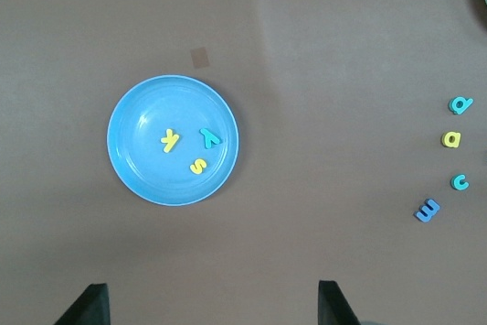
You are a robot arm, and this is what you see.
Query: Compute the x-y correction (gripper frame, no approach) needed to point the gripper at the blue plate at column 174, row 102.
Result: Left: 8.6 centimetres, then up: 10.8 centimetres
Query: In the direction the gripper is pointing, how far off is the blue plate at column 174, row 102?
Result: ~39.0 centimetres
